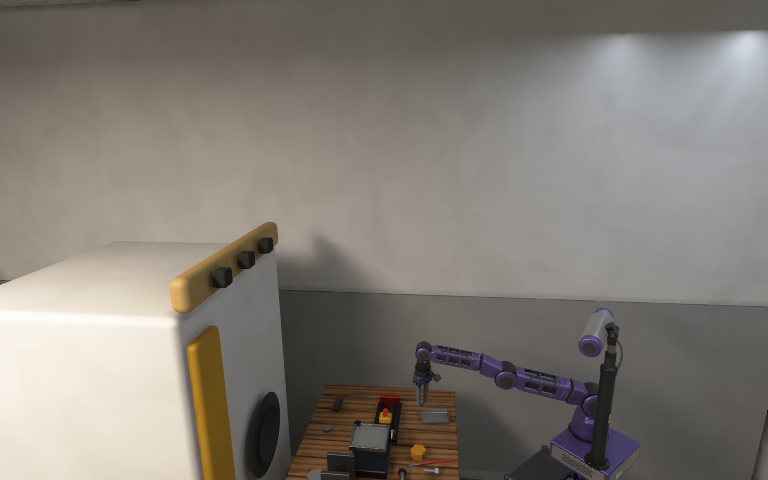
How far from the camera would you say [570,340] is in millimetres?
2531

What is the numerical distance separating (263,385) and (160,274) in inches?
27.35

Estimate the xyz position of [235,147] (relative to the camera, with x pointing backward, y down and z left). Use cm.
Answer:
(-248.9, -50.3, 80.8)

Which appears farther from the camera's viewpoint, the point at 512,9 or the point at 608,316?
the point at 512,9

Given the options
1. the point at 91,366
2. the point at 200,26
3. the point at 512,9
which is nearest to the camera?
the point at 91,366

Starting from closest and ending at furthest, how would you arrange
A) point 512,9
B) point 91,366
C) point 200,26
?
point 91,366
point 512,9
point 200,26

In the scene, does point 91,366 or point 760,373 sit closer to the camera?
point 91,366

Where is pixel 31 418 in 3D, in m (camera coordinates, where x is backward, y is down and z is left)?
(-1.554, 0.606, 1.197)

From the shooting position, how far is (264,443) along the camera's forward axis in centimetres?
199.7

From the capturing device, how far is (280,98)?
7.848 feet

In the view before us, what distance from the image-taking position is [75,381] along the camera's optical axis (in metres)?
1.491

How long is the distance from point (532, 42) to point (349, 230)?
51.68 inches

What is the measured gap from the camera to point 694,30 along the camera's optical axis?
2.090m

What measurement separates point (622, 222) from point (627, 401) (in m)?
1.041

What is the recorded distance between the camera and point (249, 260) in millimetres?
1716

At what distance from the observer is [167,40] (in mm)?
2384

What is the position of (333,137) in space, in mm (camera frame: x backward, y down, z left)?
(-2412, -540, 266)

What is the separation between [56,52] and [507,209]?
2563mm

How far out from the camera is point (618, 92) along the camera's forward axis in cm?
219.4

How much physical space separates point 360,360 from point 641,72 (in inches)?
82.78

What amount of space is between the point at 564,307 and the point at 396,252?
0.960 meters

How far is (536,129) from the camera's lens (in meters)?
2.281
